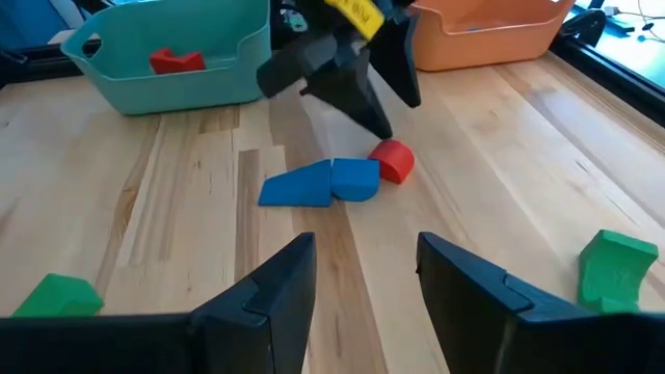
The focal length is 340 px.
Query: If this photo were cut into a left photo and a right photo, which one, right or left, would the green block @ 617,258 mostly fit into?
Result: right
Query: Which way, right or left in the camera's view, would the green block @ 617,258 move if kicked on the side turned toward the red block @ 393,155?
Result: right
